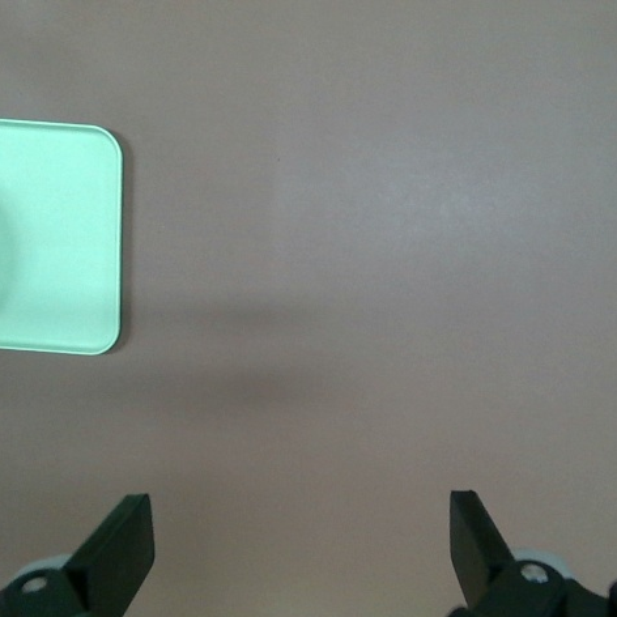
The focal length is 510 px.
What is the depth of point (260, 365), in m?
0.61
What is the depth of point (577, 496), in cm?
63.4
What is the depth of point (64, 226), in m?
0.59
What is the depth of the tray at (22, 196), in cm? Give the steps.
Actual size ≈ 26.7 cm
Opposite edges: (15, 348), (18, 121)
Apparent size = √((18 - 15)² + (348 - 121)²) = 227 px
Distance from the camera = focal length · actual size / apparent size = 510 · 26.7 / 227 = 60.0 cm
